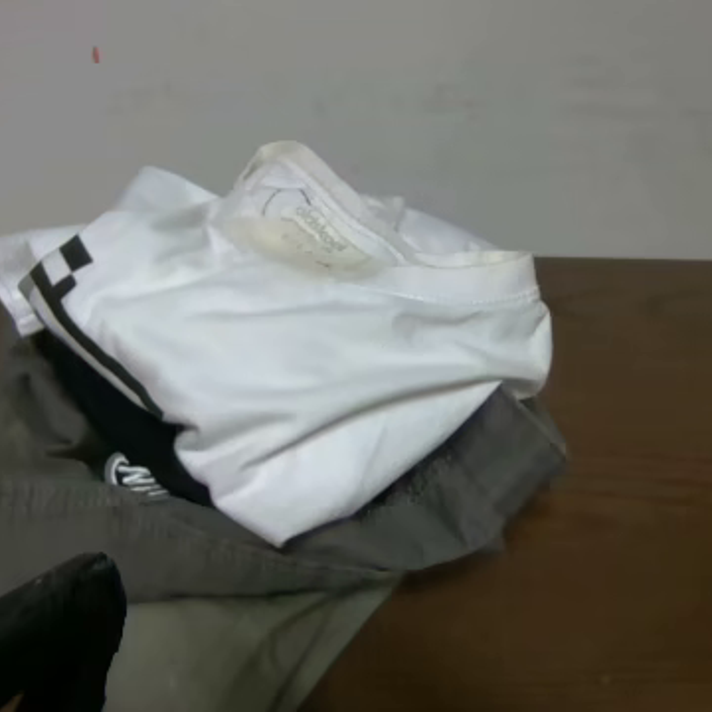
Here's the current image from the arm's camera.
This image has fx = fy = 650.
Input: In order to align with the black fabric at (x=127, y=426), should the arm translate left or right?
Output: left
Input: How far is the fingertip position from the white garment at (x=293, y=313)?
Output: 7.3 inches
Input: Tell me the distance between the camera and the black fabric at (x=127, y=426).
Output: 10.0 inches
